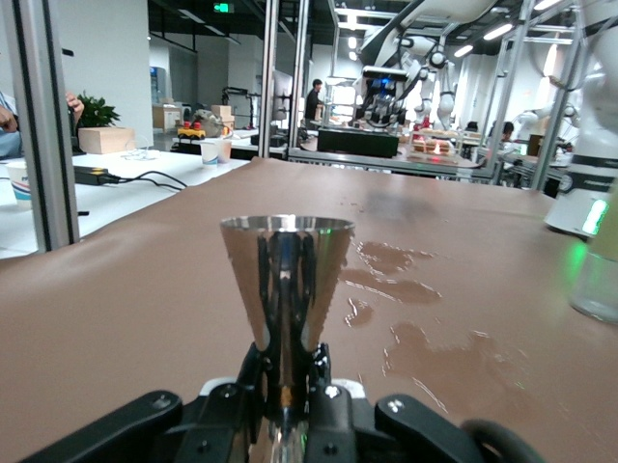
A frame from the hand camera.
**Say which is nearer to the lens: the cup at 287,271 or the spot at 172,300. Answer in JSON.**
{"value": "cup at 287,271"}

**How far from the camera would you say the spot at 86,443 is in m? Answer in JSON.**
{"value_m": 0.093}

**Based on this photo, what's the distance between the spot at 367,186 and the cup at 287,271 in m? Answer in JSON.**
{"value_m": 1.200}

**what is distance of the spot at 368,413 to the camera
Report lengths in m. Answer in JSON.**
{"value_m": 0.116}

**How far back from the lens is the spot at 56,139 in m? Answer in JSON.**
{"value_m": 0.484}

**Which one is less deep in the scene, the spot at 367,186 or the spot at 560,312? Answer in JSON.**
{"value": "spot at 560,312"}

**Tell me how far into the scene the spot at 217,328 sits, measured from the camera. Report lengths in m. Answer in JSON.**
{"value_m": 0.402}

